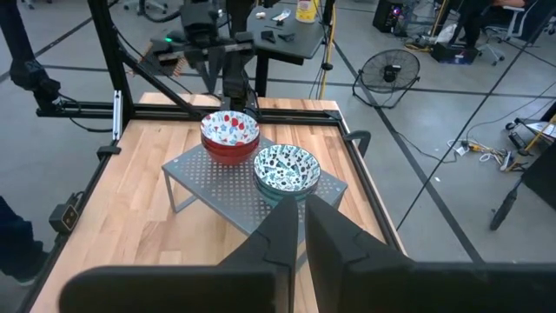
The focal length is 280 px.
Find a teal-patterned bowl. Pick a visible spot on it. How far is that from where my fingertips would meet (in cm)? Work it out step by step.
Where the fingertips would meet: at (302, 206), depth ≈ 10.9 cm
Teal-patterned bowl: at (287, 165), depth ≈ 50.4 cm
Ahead = object depth − fingertip depth = 50.4 − 10.9 = 39.5 cm
Right of the fingertips ≈ 1.0 cm
Down from the fingertips ≈ -0.5 cm
Total distance = √(ahead² + right² + down²) = √(39.5² + 1.0² + (-0.5)²) = 39.5 cm
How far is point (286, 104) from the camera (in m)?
1.091
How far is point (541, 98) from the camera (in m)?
3.359
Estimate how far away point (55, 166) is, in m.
1.762
